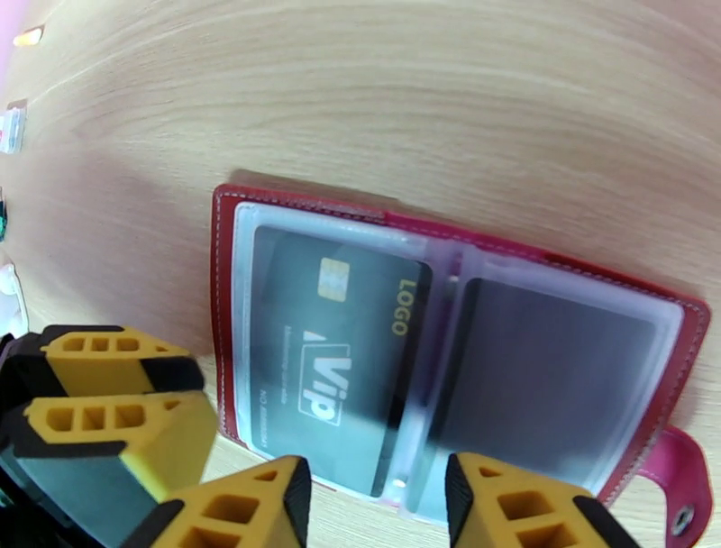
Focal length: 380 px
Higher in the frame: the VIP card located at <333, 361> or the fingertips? The VIP card located at <333, 361> is higher in the frame.
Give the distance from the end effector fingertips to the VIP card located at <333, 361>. Measured at the fingertips, my distance to the VIP card located at <333, 361> is 3 cm.
